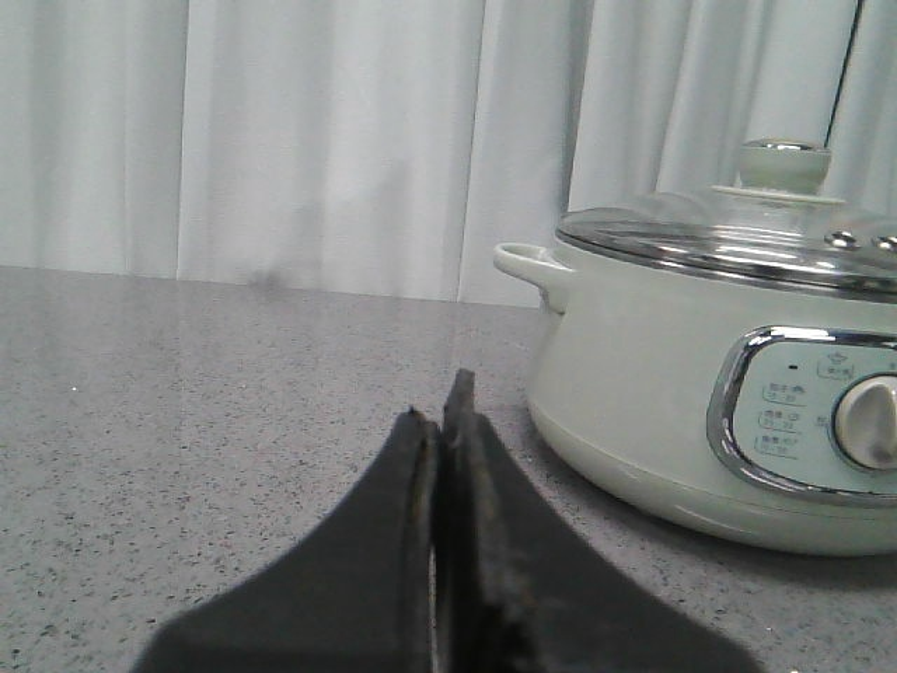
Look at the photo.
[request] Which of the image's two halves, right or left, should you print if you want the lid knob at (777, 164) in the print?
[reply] right
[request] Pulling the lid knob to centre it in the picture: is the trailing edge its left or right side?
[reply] right
